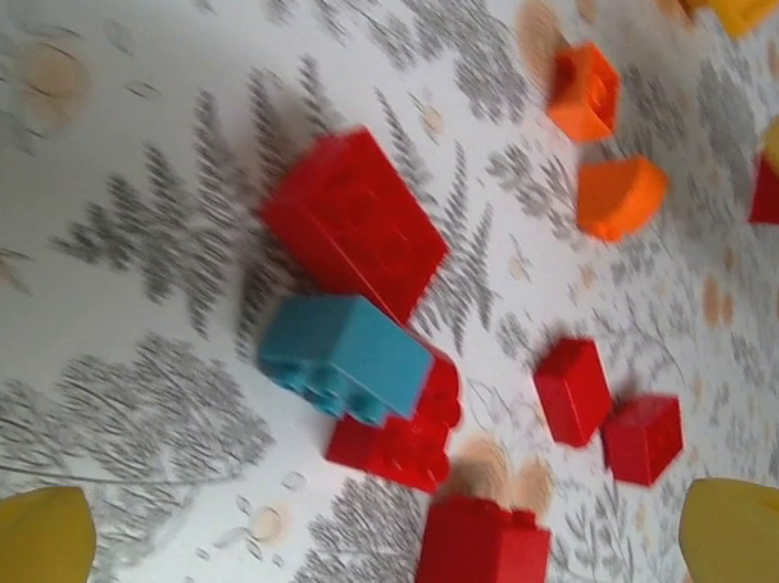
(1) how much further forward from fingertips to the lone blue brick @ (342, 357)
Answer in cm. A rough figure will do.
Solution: about 5 centimetres
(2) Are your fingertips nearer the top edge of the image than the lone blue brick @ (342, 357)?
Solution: no
